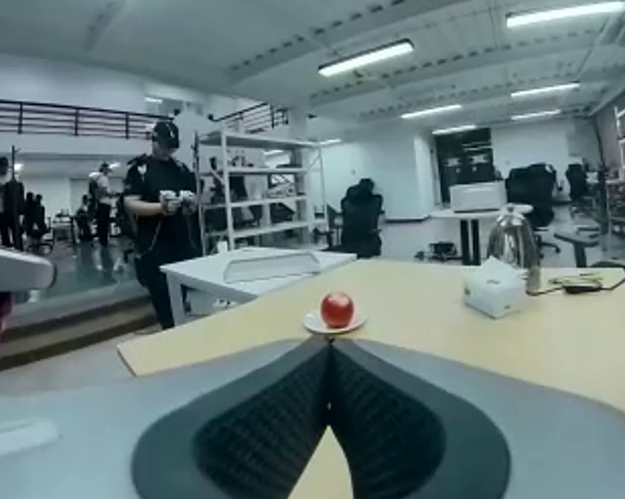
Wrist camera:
(1) Which is farther from the spot the photo was taken from, pixel <256, 11> or the apple @ <333, 311>?
Solution: pixel <256, 11>
(2) The apple @ <333, 311> from pixel <226, 41>, distance, in m? Roughly is fine.
Solution: 3.4 m
(3) Could you estimate how far pixel <226, 41> is from the camera, in m? Roughly is fine.
Solution: 2.9 m
(4) Distance of pixel <550, 110> from the lens, in m? Roughly is fine.
Solution: 4.0 m
(5) What is the distance between the camera and pixel <321, 329>, in m? Roughly is fine.
Solution: 0.7 m
(6) distance camera pixel <84, 329>
(Unit: m) Roughly is fine.
Solution: 2.3 m
(7) I'd like to know how much farther pixel <402, 74> is than pixel <203, 84> from where the camera is. (Unit: m) Roughly is fine.
Solution: 0.6 m
